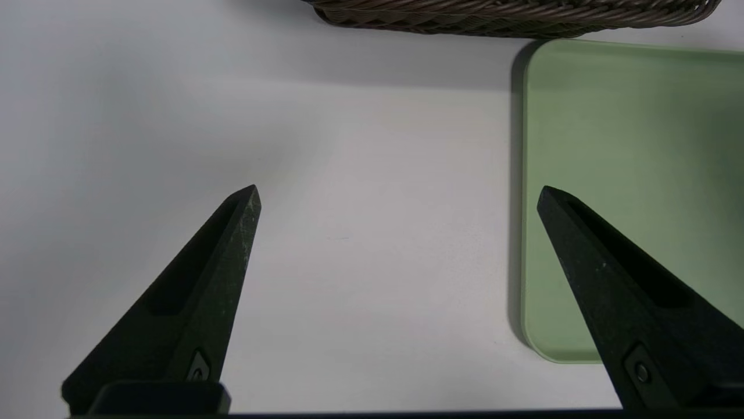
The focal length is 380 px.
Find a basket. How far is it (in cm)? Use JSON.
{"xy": [590, 19], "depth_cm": 22.5}
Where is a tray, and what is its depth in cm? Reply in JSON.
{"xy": [634, 106], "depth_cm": 32.7}
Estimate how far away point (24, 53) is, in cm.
29.1
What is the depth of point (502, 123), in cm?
31.9
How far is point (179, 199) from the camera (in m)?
0.293
